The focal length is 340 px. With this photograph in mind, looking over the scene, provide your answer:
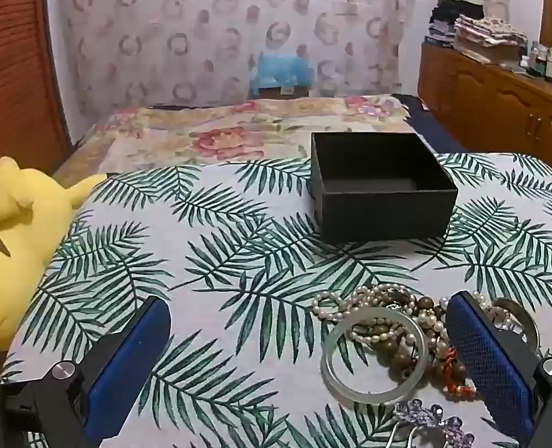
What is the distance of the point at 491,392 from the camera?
0.07 m

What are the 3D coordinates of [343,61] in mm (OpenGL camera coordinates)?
(427, 1060, -2017)

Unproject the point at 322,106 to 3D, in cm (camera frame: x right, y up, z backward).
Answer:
(20.2, 52.2, -144.2)

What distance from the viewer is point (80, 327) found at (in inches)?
9.73

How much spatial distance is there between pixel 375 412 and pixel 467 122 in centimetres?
194.7

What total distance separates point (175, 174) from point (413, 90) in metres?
2.26

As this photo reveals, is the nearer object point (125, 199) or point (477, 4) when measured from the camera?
point (125, 199)

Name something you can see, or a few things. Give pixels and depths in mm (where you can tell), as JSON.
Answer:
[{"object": "leaf-print cloth", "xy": [221, 256], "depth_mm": 311}, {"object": "pale green bangle", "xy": [374, 355]}, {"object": "floral cover", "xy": [254, 135], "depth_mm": 1236}, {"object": "open black box", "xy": [381, 184]}]

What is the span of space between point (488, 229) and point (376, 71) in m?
2.06

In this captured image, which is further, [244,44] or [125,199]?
[244,44]

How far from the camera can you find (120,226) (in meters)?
0.35

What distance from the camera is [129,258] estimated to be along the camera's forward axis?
314 millimetres

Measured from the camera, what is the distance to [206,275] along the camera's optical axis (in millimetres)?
294

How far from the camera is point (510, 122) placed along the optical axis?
1.32 meters

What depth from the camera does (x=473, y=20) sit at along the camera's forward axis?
1.42 metres

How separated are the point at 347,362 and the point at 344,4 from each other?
7.192 feet

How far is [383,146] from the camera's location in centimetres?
38.3

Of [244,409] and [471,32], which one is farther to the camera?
[471,32]
